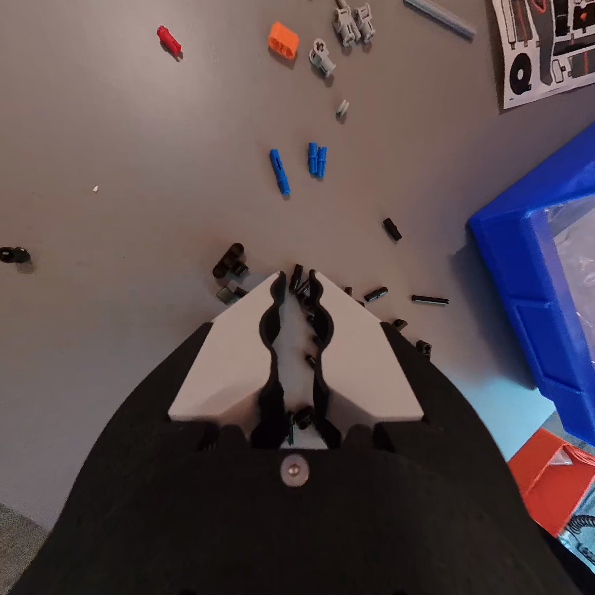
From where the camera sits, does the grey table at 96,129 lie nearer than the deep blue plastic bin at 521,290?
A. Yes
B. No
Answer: A
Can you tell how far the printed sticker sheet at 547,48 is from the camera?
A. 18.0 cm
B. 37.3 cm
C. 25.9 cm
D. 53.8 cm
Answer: A
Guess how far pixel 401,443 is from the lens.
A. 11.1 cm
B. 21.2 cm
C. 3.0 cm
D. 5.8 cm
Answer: D
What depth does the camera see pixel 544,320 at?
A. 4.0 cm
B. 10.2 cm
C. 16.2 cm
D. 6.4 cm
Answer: C
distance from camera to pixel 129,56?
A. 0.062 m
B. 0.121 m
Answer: B
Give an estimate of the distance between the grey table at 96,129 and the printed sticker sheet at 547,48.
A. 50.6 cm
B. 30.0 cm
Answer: B
